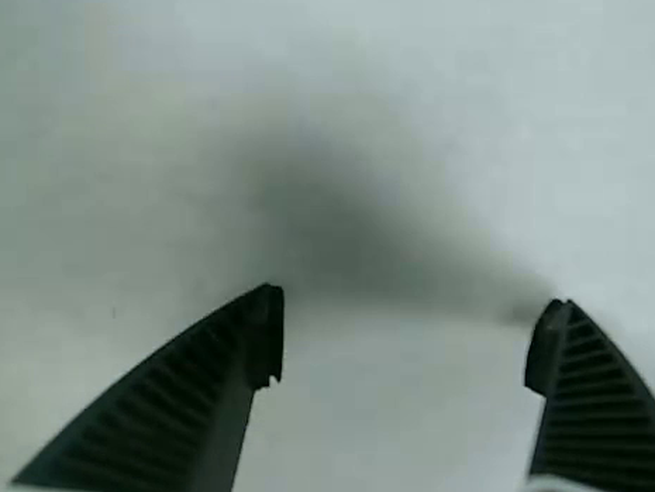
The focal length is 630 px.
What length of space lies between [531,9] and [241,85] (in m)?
0.052

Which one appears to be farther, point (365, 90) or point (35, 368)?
point (35, 368)

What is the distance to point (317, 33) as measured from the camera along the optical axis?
0.359ft

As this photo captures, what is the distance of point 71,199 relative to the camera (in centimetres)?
13.4

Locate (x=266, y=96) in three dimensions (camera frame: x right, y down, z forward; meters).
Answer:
(-0.011, -0.028, 0.117)

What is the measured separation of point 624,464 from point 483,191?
57mm

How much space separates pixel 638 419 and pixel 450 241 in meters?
0.051

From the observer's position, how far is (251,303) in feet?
0.410

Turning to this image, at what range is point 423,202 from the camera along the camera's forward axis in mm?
128

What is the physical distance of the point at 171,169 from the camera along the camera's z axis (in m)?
0.128

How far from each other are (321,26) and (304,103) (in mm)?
15

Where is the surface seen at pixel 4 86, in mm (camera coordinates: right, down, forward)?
(-61, -30, 120)

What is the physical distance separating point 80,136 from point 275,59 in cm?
4.3

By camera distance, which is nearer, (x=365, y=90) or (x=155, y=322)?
(x=365, y=90)

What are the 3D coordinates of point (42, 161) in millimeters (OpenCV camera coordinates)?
(-58, -17, 129)

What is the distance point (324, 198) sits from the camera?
0.129m

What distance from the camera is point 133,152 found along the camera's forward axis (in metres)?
0.126

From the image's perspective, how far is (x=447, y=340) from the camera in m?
0.150

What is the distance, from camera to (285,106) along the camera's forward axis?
0.118 meters

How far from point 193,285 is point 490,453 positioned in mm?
91

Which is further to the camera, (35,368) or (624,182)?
(35,368)
